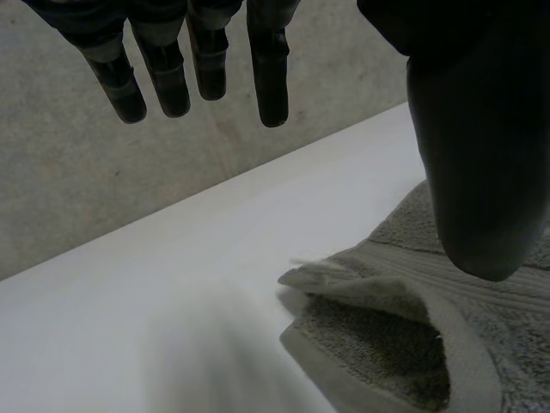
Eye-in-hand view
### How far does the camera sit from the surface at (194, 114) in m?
0.682 meters

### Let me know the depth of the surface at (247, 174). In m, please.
0.736 meters

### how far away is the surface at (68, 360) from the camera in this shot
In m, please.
0.337 meters

